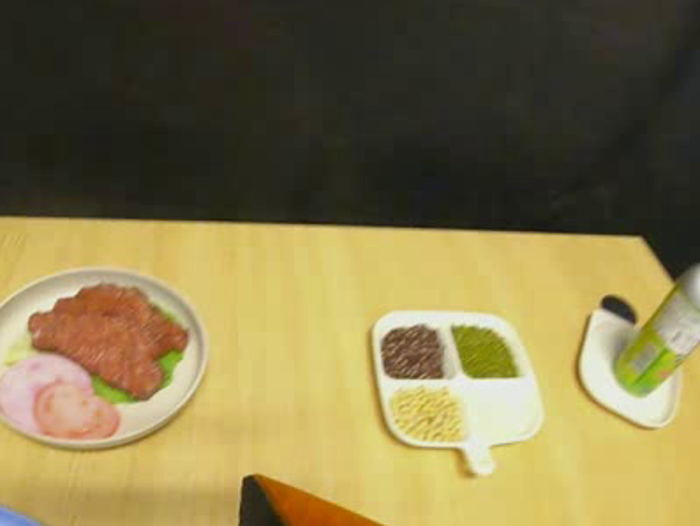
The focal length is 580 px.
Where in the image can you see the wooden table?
(244, 410)

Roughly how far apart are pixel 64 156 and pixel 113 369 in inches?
15.49

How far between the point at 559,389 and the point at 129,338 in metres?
0.414

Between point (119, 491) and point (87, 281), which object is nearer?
point (119, 491)

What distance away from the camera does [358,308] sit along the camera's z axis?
1.889 ft

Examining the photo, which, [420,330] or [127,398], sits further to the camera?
[420,330]

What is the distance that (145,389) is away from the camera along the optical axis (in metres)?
0.424

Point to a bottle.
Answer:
(679, 318)

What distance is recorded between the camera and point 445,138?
71.3 centimetres

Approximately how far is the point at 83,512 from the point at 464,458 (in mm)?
300

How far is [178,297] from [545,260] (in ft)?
1.509

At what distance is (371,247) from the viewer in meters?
0.666

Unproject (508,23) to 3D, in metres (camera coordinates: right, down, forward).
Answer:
(0.215, -0.302, 0.613)

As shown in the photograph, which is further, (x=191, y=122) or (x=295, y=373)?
(x=191, y=122)

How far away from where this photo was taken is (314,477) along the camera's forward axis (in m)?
0.414

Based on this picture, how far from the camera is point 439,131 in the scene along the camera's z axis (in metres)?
0.707

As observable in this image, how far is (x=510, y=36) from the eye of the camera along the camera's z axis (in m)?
0.624

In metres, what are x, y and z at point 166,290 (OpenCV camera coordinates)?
(-0.166, 0.029, 0.508)

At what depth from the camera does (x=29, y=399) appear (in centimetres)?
38.8
